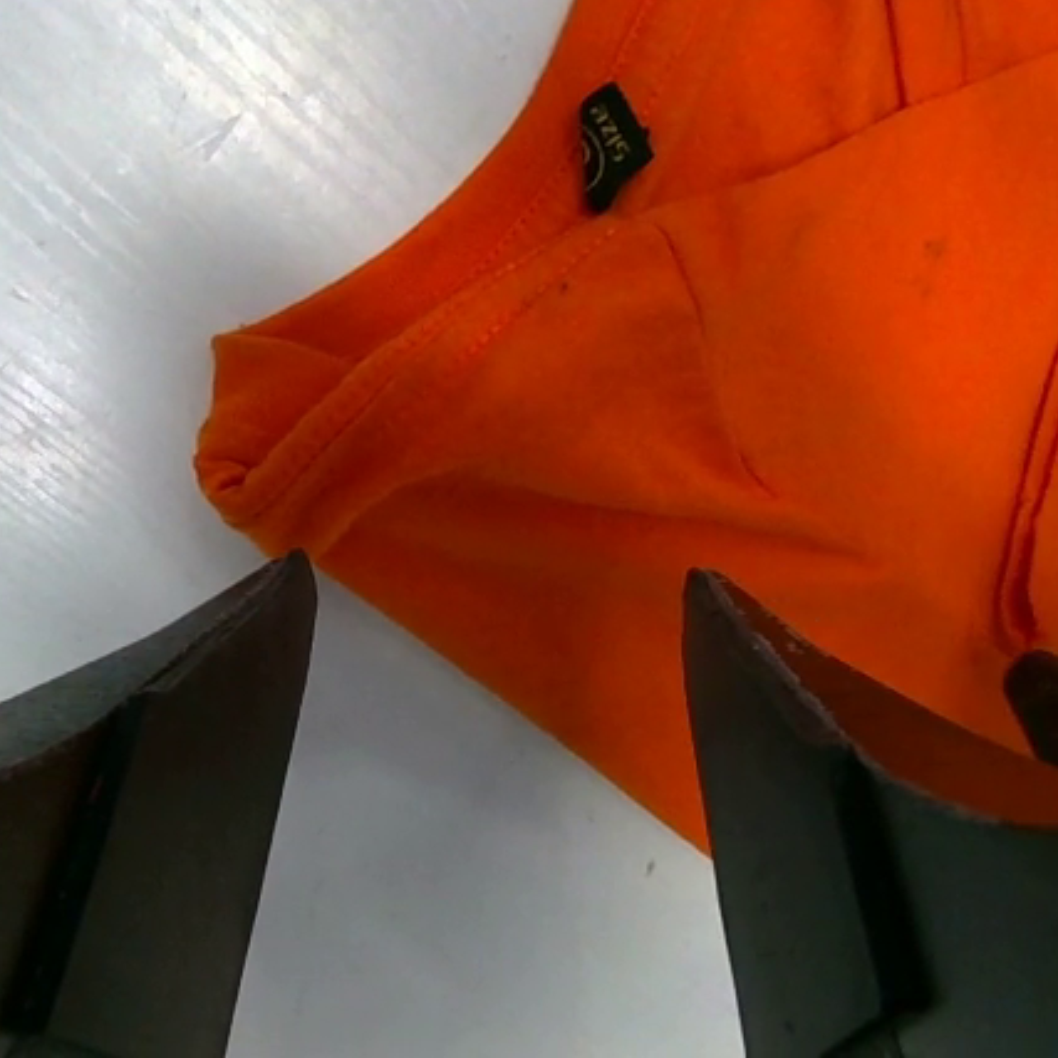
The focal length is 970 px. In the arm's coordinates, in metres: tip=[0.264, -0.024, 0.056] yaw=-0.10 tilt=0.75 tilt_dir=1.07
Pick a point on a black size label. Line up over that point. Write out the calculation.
Black size label: pixel (618, 152)
Where the gripper would land: (437, 527)
Error right in the picture ≈ 0.034 m
Error up in the picture ≈ 0.069 m
Picture right, in the arm's axes = (cos(yaw), sin(yaw)) = (cos(-0.10), sin(-0.10)) = (0.995, -0.100)
Picture up, in the arm's axes = (-sin(yaw), cos(yaw)) = (0.100, 0.995)
Move = error right · picture right + error up · picture up = 0.034 · (0.995, -0.100) + 0.069 · (0.100, 0.995) = (0.041, 0.065) m
Target = tip + move = (0.264, -0.024) + (0.041, 0.065) = (0.305, 0.041) m
Length of the move = √(0.041² + 0.065²) = 0.077 m
Lined up before moving (within 0.02 m)? 0.077 ≥ 0.02, so no
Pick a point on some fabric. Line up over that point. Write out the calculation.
Fabric: pixel (937, 345)
Where the gripper would land: (437, 527)
Error right in the picture ≈ 0.114 m
Error up in the picture ≈ 0.033 m
Picture right, in the arm's axes = (cos(yaw), sin(yaw)) = (cos(-0.10), sin(-0.10)) = (0.995, -0.100)
Picture up, in the arm's axes = (-sin(yaw), cos(yaw)) = (0.100, 0.995)
Move = error right · picture right + error up · picture up = 0.114 · (0.995, -0.100) + 0.033 · (0.100, 0.995) = (0.117, 0.021) m
Target = tip + move = (0.264, -0.024) + (0.117, 0.021) = (0.381, -0.003) m
Length of the move = √(0.117² + 0.021²) = 0.119 m
Lined up before moving (within 0.02 m)? 0.119 ≥ 0.02, so no
